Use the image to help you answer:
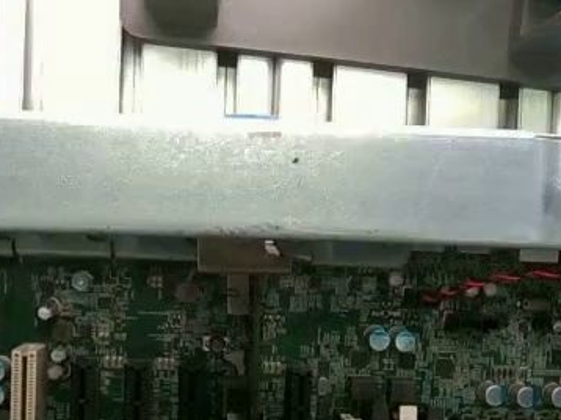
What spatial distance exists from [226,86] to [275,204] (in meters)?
0.183

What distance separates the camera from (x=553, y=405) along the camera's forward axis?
23.9cm

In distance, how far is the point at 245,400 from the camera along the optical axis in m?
0.230

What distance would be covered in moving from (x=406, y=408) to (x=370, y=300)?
42mm

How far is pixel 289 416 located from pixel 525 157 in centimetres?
16.6

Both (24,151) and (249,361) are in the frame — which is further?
(249,361)

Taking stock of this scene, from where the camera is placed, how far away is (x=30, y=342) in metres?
0.225

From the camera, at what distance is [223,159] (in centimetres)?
8.7

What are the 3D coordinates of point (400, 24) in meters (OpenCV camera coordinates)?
(0.048, -0.076, 0.263)

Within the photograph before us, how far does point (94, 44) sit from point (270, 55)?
7.2 cm

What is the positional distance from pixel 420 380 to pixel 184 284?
0.325 feet

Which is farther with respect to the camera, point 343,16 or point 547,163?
point 343,16

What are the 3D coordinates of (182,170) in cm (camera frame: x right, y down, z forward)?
(-1.4, -0.6, 8.6)

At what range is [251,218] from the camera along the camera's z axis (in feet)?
0.286

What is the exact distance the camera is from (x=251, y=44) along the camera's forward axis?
0.256 metres

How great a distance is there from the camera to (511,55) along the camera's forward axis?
26.8 centimetres

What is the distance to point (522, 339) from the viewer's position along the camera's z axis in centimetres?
24.6

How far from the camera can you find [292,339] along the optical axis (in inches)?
9.31

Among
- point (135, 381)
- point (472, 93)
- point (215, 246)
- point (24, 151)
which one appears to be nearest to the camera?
point (24, 151)

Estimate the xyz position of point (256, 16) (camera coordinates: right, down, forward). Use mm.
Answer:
(-10, -78, 257)

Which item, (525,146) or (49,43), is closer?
(525,146)

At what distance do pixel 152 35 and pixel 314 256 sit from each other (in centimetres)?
15.8

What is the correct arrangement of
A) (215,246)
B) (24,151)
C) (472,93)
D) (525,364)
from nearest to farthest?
(24,151) < (215,246) < (525,364) < (472,93)
